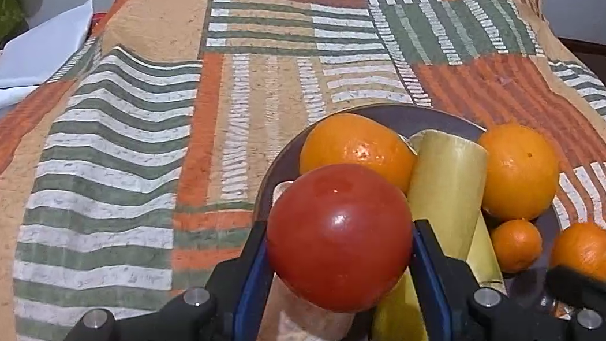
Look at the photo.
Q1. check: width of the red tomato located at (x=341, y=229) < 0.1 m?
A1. Yep

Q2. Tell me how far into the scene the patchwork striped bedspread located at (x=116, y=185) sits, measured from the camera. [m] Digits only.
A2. 0.199

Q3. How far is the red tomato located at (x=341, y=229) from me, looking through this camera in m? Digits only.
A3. 0.093

